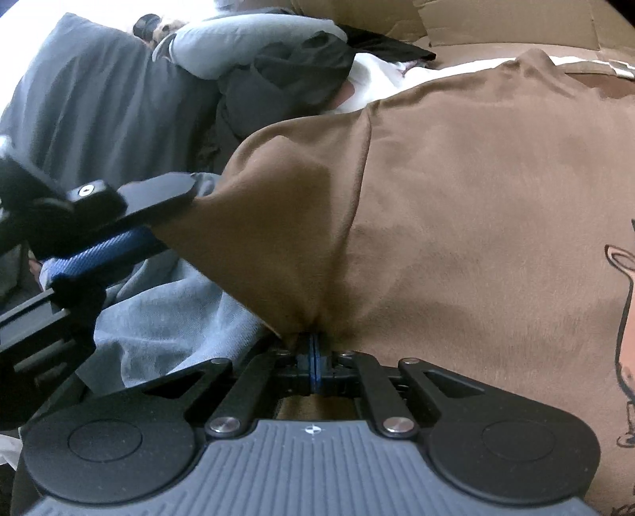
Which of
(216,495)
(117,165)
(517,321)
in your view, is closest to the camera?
(216,495)

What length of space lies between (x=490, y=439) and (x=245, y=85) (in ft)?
1.102

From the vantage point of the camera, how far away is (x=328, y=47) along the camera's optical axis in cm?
23.8

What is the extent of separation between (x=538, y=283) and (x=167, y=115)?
440 millimetres

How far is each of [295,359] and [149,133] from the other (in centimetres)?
38.7

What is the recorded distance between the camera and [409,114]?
0.685 feet

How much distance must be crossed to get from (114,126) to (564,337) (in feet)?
1.636

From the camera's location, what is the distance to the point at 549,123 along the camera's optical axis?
13.6cm

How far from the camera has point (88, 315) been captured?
8.3 centimetres

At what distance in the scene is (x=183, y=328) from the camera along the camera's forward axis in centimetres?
18.5

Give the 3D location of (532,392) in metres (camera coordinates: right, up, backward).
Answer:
(0.081, -0.045, -0.082)

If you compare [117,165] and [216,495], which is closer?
[216,495]

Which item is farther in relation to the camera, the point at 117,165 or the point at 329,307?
the point at 117,165

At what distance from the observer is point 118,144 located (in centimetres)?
31.3

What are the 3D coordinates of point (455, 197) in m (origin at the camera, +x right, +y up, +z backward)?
(0.076, 0.041, -0.147)

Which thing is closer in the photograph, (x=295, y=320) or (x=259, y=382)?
(x=259, y=382)

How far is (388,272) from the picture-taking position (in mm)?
145

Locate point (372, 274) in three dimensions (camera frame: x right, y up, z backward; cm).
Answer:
(2.8, -0.2, -14.8)

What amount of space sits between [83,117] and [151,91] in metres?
0.110

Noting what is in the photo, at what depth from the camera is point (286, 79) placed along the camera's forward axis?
238 millimetres

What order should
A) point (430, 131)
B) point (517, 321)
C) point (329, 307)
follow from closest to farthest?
point (517, 321)
point (329, 307)
point (430, 131)

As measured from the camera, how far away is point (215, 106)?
1.038 feet

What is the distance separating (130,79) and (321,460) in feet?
1.622
